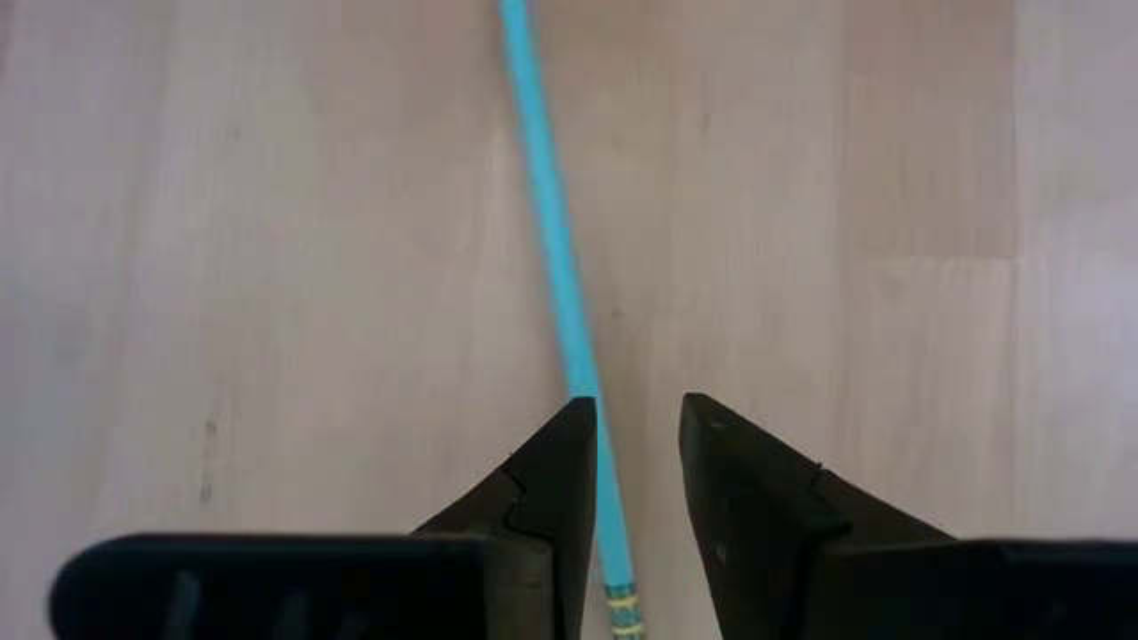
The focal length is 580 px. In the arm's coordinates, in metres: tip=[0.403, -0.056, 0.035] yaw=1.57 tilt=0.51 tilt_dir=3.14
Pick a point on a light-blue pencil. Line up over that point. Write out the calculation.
Light-blue pencil: at (582, 381)
Where the gripper would land: (614, 425)
Offset right in the image ≈ -0.008 m
Offset up in the image ≈ 0.011 m
Image right, in the arm's axes = (cos(yaw), sin(yaw)) = (cos(1.57), sin(1.57)) = (0.001, 1.000)
Image up, in the arm's axes = (-sin(yaw), cos(yaw)) = (-1.000, 0.001)
Move = offset right · image right + offset up · image up = -0.008 · (0.001, 1.000) + 0.011 · (-1.000, 0.001) = (-0.011, -0.008) m
New position = tip + move = (0.403, -0.056) + (-0.011, -0.008) = (0.392, -0.064) m
Distance to move = √((-0.011)² + (-0.008)²) = 0.014 m
Lined up before moving (within 0.02 m)? 0.014 < 0.02, so yes
